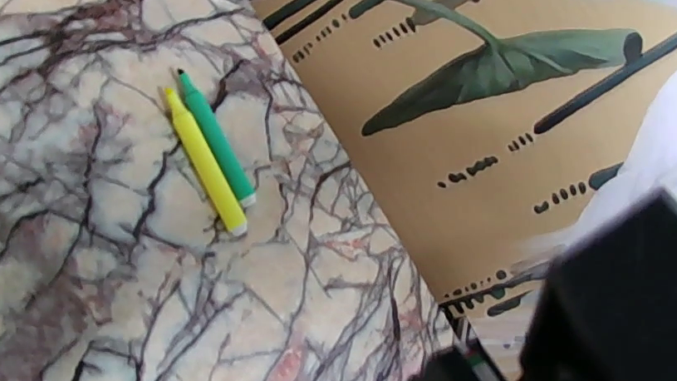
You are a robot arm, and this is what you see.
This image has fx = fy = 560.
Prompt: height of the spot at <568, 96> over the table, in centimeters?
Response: Its height is 25.3 cm.

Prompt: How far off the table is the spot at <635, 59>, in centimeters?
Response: It's 35.0 cm up.

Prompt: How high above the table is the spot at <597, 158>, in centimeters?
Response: It's 25.3 cm up.

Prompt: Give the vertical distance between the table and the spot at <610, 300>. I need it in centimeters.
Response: It's 24.5 cm up.

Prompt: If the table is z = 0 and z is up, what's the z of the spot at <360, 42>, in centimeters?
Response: Its height is 6.5 cm.

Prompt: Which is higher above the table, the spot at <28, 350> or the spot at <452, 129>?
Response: The spot at <452, 129> is higher.

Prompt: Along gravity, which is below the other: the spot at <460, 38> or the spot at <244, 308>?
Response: It's the spot at <244, 308>.

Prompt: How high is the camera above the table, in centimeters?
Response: The camera is at 25.2 cm.

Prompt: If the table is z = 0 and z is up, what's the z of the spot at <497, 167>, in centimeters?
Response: Its height is 13.4 cm.

